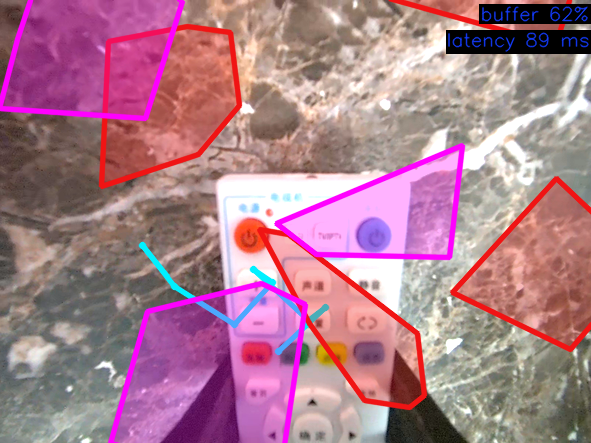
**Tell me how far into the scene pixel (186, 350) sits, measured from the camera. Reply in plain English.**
Looks like 9.7 cm.

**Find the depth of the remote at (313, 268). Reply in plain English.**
Roughly 6.2 cm.

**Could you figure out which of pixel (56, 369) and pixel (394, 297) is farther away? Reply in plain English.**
It's pixel (56, 369).

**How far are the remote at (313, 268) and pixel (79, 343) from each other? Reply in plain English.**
I'd say 8.9 cm.

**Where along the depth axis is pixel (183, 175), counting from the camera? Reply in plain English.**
Maybe 8.2 cm.

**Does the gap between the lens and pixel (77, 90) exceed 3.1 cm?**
Yes.

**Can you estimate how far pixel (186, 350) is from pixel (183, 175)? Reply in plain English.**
They're about 6.1 cm apart.

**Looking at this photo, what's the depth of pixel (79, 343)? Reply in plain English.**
9.3 cm.

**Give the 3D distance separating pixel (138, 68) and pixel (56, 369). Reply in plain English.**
I'd say 9.9 cm.

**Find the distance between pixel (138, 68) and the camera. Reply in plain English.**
It's about 7.3 cm away.

